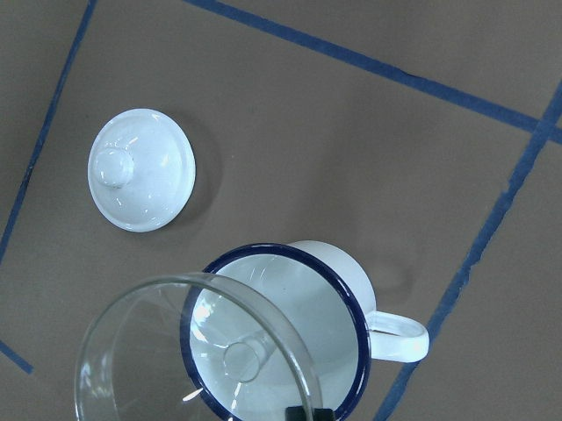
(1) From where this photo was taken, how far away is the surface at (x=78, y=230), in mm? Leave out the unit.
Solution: 393
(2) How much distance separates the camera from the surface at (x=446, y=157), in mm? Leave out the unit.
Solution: 284
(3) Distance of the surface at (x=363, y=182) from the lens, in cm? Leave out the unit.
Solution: 30.4
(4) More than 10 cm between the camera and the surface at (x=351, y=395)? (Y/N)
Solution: Y
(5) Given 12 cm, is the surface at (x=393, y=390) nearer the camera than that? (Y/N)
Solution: N
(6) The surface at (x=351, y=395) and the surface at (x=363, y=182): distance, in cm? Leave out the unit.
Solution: 15.1
